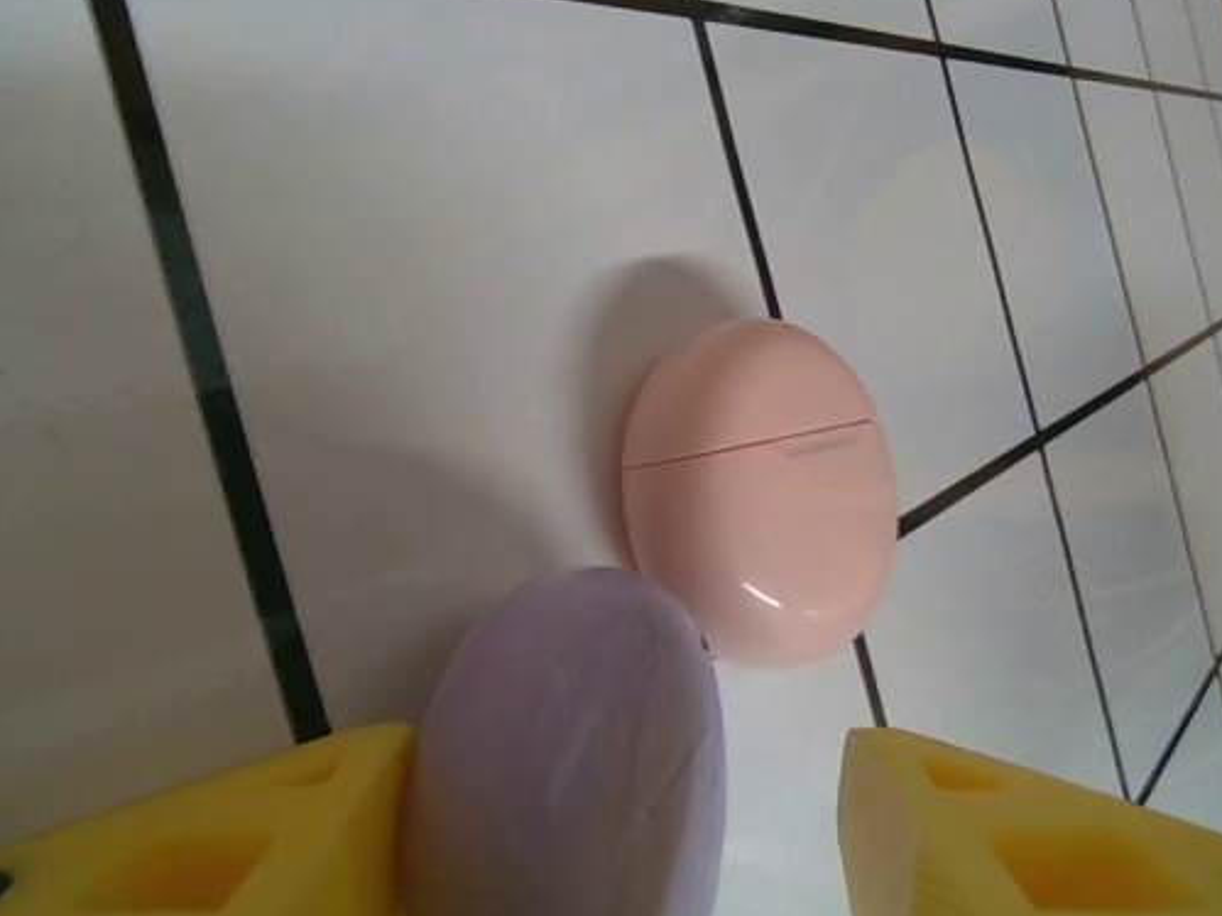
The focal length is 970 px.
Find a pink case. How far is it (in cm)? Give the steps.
Location: (760, 505)
Opposite edges: (760, 322), (760, 664)
Size in the image = 664 - 322 = 342 px
Real size: about 4.7 cm
Depth = focal length * real size / size in the image = 970 * 4.7 / 342 = 13.3 cm
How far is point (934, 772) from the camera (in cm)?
8.0
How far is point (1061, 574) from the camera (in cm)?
23.9
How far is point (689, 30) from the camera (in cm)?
16.4
